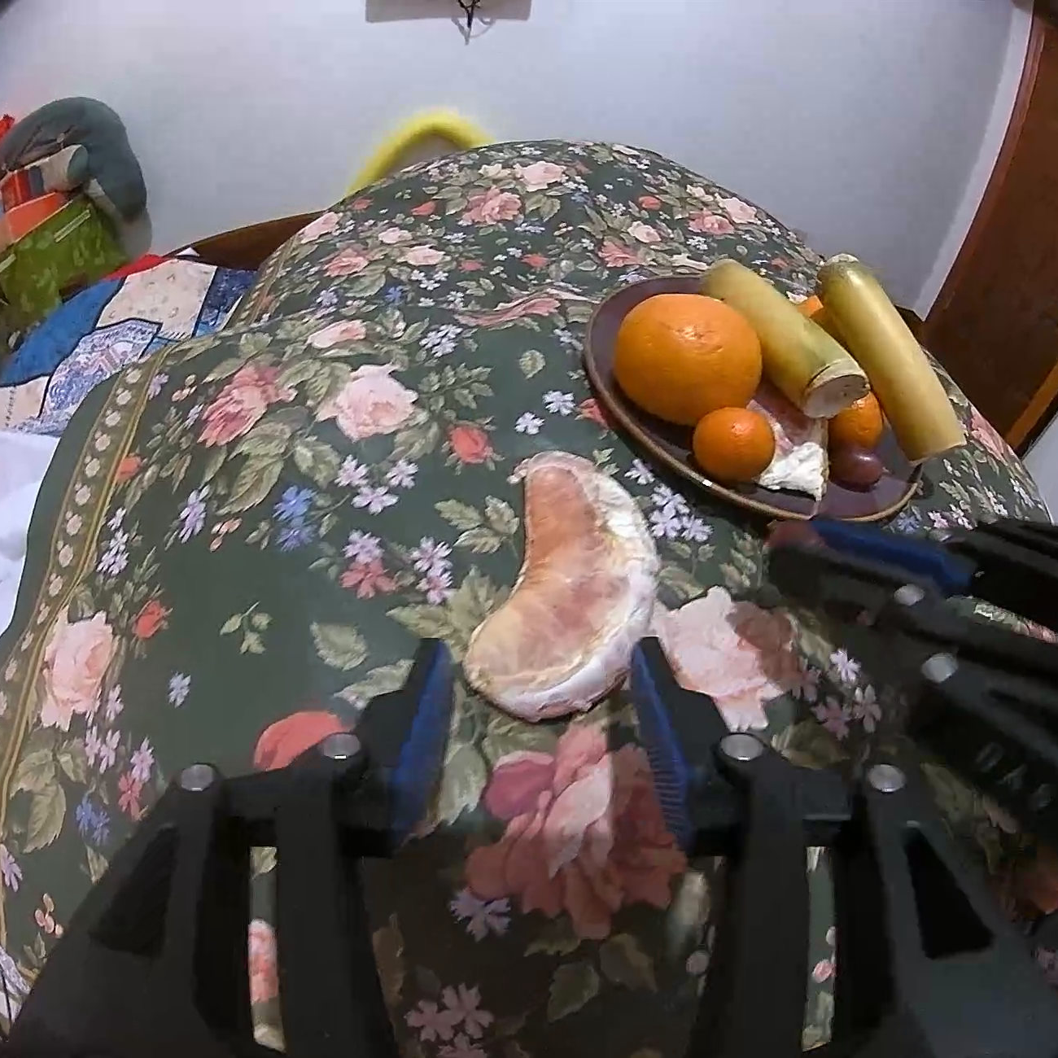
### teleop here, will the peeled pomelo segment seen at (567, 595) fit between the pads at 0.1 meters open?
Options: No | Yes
Yes

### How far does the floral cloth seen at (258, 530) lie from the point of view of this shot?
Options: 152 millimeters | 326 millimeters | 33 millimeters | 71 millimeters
152 millimeters

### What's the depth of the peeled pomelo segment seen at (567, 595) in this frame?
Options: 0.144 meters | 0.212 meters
0.144 meters

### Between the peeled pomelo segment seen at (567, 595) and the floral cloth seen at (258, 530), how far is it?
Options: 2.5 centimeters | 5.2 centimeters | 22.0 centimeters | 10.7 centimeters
10.7 centimeters

